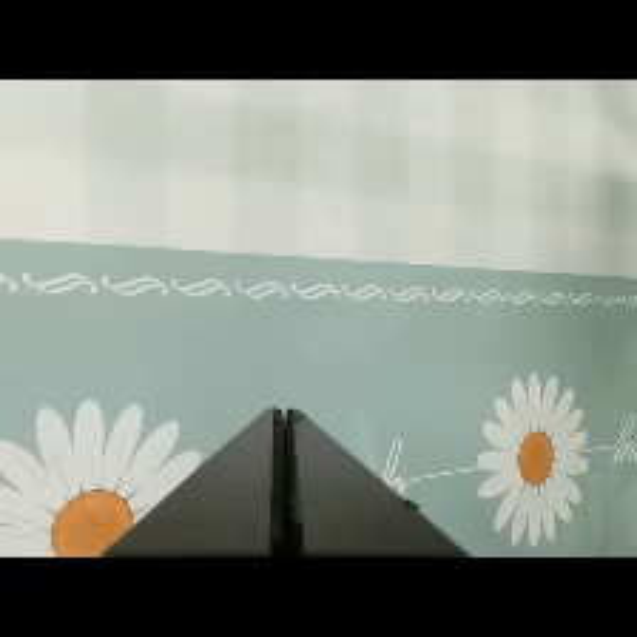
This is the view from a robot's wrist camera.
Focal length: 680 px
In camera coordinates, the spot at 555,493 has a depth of 0.495 meters.
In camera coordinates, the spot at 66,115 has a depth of 0.306 meters.
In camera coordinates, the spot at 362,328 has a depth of 0.398 meters.
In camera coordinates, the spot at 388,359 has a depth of 0.408 meters.
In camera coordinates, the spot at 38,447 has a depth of 0.297 meters.
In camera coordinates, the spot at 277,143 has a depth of 0.367 meters.
